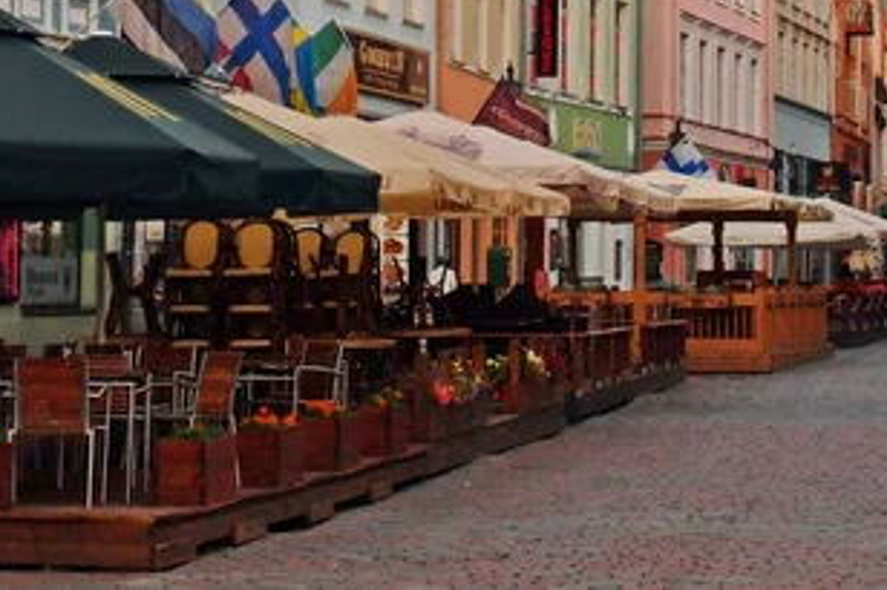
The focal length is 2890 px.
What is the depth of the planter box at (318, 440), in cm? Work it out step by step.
Edge pixels: (320, 415), (320, 472)
Actual size ≈ 32.9 cm
Size in the image = 472 - 415 = 57 px
Depth = focal length × actual size / size in the image = 2890 × 32.9 / 57 = 1668.1 cm
